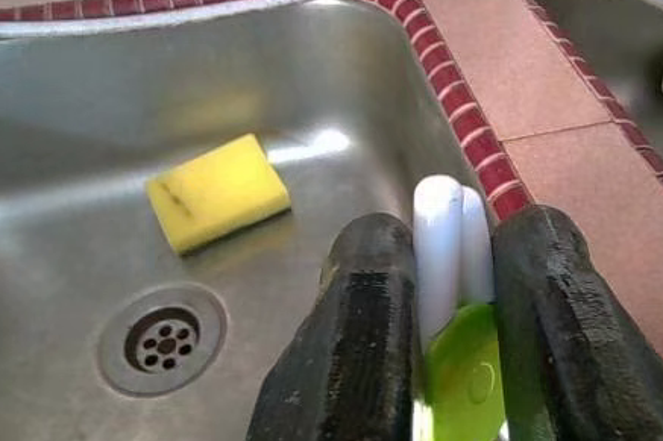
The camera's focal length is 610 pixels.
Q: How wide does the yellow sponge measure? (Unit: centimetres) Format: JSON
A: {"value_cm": 9.0}
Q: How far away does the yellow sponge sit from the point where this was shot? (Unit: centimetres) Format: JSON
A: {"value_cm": 46.4}
